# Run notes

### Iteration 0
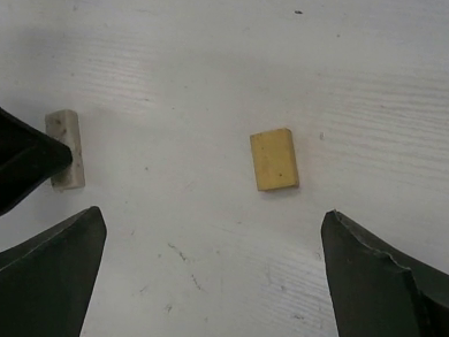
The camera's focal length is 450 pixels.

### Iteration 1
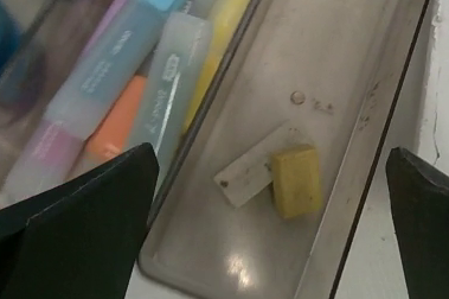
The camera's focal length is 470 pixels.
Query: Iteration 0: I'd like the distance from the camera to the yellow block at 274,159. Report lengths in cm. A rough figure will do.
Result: 25
